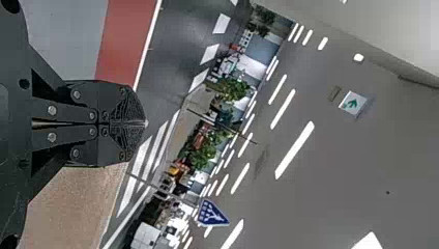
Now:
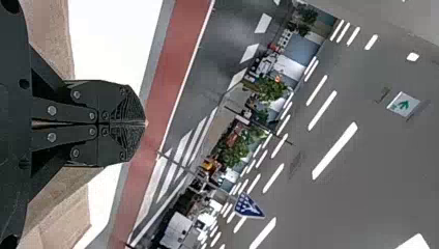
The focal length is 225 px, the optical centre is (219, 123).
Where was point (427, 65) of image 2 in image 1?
[370, 66]
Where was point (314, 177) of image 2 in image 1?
[277, 177]
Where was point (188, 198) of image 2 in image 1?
[156, 206]
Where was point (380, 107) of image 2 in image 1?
[333, 106]
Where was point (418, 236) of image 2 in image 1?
[371, 234]
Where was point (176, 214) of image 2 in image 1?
[142, 225]
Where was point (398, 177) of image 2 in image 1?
[351, 175]
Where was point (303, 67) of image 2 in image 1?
[265, 67]
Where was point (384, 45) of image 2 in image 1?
[333, 46]
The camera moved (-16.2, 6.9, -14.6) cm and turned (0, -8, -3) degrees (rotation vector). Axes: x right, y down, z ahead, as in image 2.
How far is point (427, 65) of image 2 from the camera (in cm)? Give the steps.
Match in image 1: (370, 66)
Lens distortion: small
Without the rotation = (370, 66) rotated by (0, 8, 3) degrees = (424, 69)
Parallax in y = 69 - 65 = 4 px, too small to triangulate
Depth by eye ≈ 276.3 cm
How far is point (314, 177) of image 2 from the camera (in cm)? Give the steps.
Match in image 1: (277, 177)
Lens distortion: small
Without the rotation = (277, 177) rotated by (0, 8, 3) degrees = (309, 183)
Parallax in y = 183 - 177 = 6 px, too small to triangulate
Depth by eye ≈ 424.6 cm
